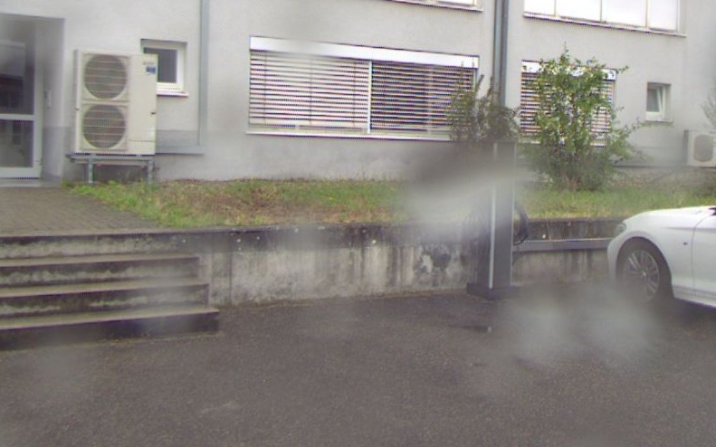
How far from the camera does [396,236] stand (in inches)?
335

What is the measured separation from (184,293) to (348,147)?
7.59 metres

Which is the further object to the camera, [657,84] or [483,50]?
[657,84]

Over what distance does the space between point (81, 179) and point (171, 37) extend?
267 cm

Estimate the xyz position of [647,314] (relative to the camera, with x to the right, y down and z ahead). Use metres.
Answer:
(2.58, 0.78, 7.91)

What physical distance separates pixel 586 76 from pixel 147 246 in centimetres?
845

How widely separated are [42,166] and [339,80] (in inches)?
184

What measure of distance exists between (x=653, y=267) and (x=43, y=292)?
5.15m

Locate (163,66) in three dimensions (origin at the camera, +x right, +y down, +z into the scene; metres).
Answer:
(-2.80, -2.18, 12.86)

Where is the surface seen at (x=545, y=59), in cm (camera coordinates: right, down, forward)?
(304, -255, 1417)

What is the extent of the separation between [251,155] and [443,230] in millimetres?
5508

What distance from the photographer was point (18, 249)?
22.7 feet

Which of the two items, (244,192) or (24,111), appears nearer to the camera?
(244,192)

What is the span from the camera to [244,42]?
43.8 feet

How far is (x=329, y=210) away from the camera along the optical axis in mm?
8886

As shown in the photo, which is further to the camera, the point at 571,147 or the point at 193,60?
the point at 571,147

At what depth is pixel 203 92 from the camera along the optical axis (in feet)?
42.8

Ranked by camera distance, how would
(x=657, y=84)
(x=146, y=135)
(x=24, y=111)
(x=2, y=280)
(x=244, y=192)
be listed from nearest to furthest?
(x=2, y=280) → (x=244, y=192) → (x=146, y=135) → (x=24, y=111) → (x=657, y=84)

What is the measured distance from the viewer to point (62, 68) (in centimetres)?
1214

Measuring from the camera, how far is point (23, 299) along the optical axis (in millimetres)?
6545

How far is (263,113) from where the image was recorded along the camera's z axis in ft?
44.8

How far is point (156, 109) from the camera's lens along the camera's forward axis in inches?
505

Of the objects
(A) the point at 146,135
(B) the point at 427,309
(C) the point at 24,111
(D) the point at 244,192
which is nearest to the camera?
(B) the point at 427,309
